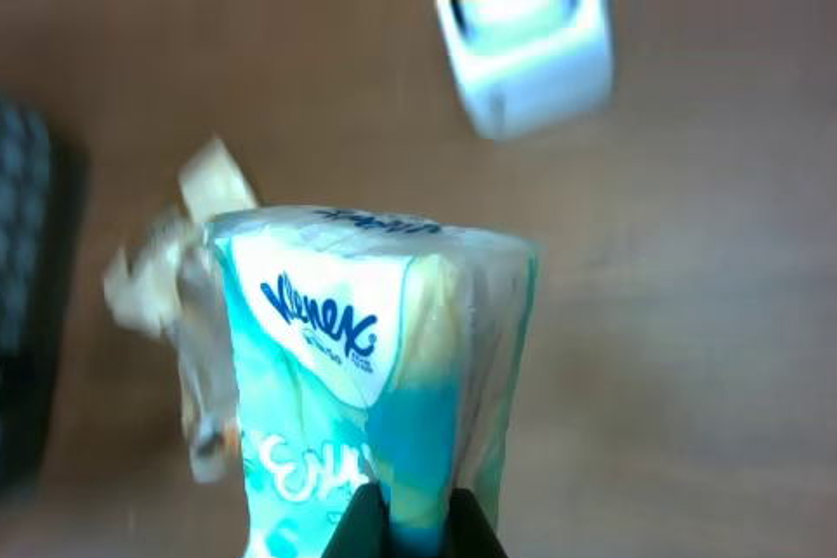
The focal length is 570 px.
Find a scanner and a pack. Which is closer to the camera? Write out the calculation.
Scanner: pixel (528, 61), depth ≈ 31.7 cm
Pack: pixel (353, 350), depth ≈ 7.3 cm
Comparison: 7.3 < 31.7
Closer: pack
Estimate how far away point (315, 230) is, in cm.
8.0
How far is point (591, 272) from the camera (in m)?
0.349
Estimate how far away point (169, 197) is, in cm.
46.6
